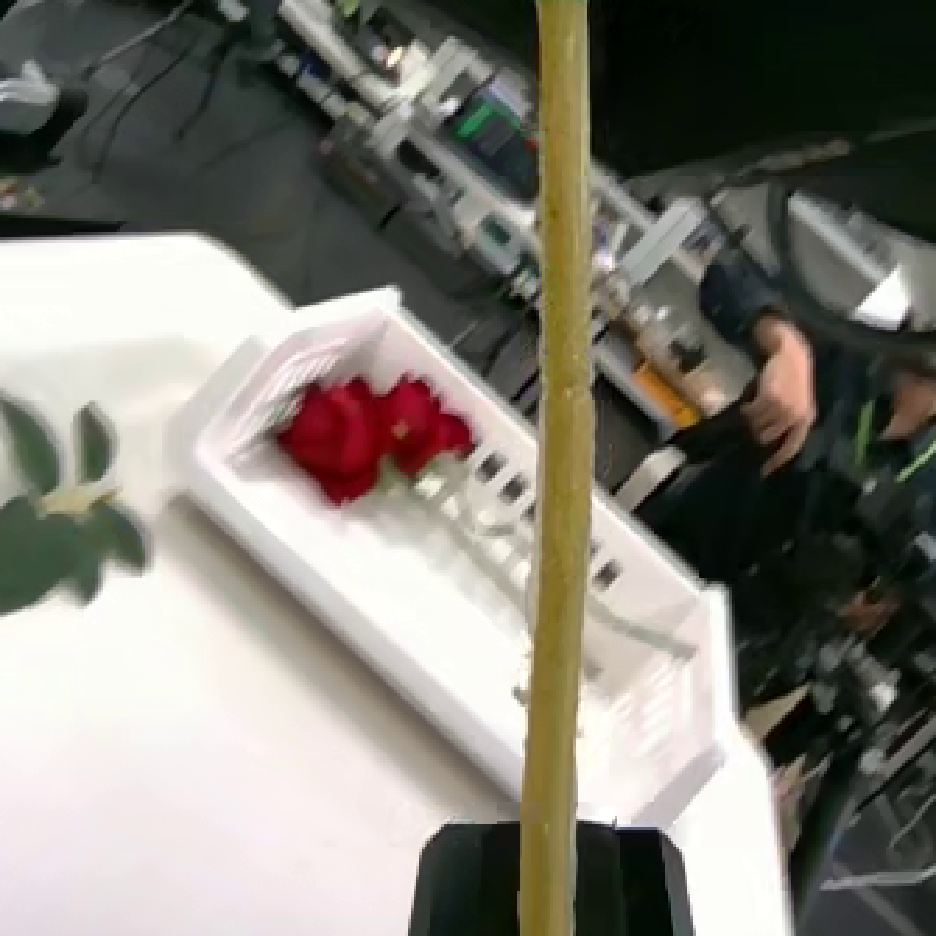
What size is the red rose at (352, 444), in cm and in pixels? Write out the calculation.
Physical size ≈ 7.2 cm
Edges: (305, 397), (378, 470)
Size in the image = √((378 - 305)² + (470 - 397)²) = 103 px
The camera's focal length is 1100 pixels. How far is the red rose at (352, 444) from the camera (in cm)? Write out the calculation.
Distance from the camera = focal length · physical size / size in the image = 1100 · 7.2 / 103 = 76.9 cm
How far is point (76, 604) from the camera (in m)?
0.517
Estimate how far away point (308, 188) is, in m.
4.635
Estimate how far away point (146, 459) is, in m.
0.662
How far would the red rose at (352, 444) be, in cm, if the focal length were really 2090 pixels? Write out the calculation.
Distance from the camera = focal length · physical size / size in the image = 2090 · 7.2 / 103 = 146.1 cm
